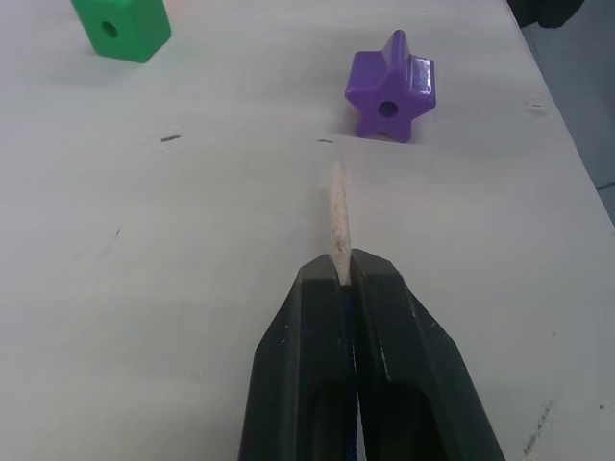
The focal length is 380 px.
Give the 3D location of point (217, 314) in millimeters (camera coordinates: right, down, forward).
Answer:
(-26, 25, 109)

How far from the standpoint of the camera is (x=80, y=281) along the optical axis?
117mm

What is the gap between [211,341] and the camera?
10.5cm

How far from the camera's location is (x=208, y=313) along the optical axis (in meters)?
0.11

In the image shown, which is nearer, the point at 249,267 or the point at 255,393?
the point at 255,393

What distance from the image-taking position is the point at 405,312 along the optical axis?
68mm

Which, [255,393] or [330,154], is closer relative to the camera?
[255,393]

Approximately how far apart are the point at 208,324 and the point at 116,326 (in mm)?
27

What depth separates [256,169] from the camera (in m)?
0.14

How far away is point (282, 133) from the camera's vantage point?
0.16 m

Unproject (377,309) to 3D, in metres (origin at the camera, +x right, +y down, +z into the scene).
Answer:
(0.013, 0.015, 0.069)

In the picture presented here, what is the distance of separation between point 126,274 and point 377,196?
0.09 metres

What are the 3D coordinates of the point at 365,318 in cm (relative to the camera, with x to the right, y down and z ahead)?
(1.1, 1.6, 6.8)

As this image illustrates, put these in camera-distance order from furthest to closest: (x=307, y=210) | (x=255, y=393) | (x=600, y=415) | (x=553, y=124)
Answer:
1. (x=553, y=124)
2. (x=307, y=210)
3. (x=600, y=415)
4. (x=255, y=393)

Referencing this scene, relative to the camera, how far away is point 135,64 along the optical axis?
0.629 feet

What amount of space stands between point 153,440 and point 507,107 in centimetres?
18.8

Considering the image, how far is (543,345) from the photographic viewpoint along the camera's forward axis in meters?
0.10

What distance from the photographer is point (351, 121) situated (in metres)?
0.16

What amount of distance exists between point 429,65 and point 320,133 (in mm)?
50

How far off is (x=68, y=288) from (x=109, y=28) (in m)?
0.14

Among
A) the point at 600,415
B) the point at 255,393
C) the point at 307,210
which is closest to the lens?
the point at 255,393

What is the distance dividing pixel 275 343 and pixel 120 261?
0.253 ft

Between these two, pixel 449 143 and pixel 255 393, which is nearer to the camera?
pixel 255 393
